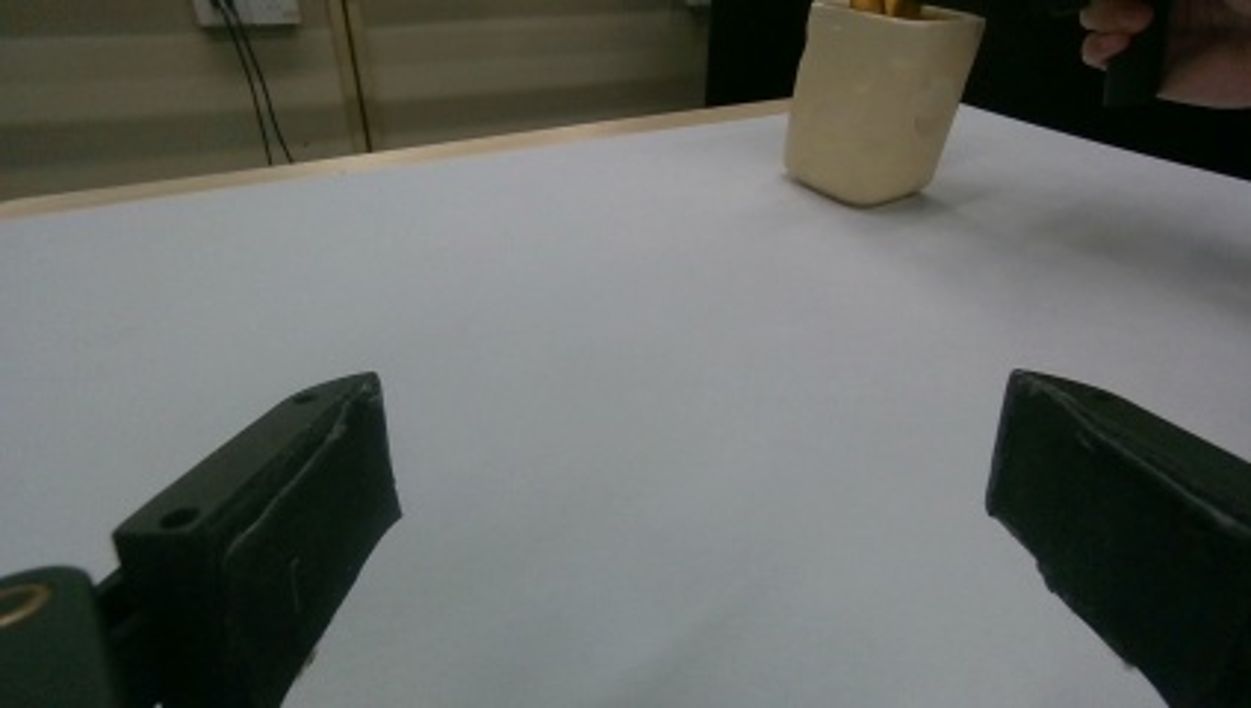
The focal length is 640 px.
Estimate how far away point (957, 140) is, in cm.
54.5
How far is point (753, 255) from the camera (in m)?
0.347
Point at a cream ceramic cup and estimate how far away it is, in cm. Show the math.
Location: (883, 66)
Opposite edges: (798, 86), (951, 117)
Size in pixels = sqrt((951 - 798)^2 + (117 - 86)^2) = 156 px
True size: about 9.5 cm
Depth = focal length * true size / size in pixels = 640 * 9.5 / 156 = 39.0 cm
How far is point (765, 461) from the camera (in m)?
0.221
